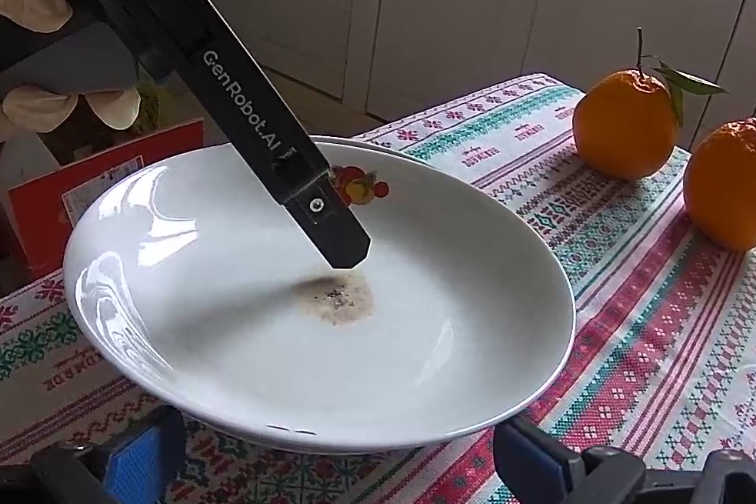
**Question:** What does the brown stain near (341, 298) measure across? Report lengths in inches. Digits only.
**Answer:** 0.9

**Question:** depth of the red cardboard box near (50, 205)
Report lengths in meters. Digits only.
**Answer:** 0.709

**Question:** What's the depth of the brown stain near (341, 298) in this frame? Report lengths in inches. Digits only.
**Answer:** 7.6

